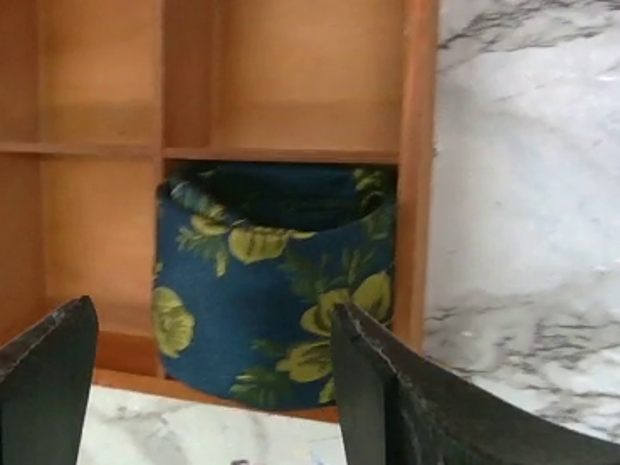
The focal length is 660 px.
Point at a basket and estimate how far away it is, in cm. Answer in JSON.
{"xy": [266, 245], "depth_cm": 18.0}
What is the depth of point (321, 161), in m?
0.213
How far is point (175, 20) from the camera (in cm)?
23.3
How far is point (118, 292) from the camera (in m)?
0.294
